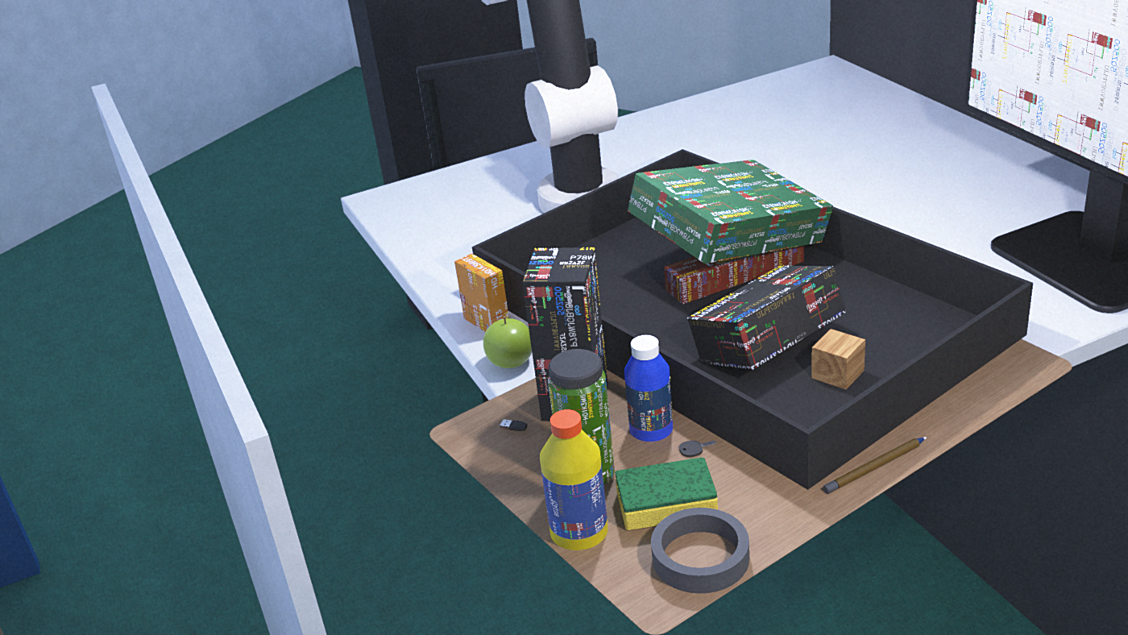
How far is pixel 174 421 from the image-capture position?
10.349 ft

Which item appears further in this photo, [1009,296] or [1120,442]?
[1120,442]

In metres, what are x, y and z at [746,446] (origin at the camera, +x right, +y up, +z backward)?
(0.202, -0.142, -1.338)

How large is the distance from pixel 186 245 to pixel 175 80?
2.806 feet

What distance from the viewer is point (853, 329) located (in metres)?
1.521

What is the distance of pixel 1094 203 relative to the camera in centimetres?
157.4

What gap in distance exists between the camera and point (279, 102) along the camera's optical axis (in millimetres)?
4984

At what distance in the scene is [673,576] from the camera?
3.849ft

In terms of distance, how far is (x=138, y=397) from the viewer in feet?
10.717

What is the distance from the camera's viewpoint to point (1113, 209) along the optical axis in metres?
1.549

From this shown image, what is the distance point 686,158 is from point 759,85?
458mm

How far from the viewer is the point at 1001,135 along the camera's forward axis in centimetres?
195.1

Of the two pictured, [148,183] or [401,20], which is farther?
[401,20]

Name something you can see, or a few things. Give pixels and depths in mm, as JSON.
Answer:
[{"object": "sponge", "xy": [663, 491], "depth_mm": 1257}]

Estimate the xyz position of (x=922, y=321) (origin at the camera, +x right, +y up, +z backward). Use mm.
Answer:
(452, -5, -1522)

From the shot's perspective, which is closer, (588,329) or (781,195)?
(588,329)

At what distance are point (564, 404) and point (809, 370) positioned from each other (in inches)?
14.25

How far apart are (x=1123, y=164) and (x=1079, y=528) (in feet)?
2.766
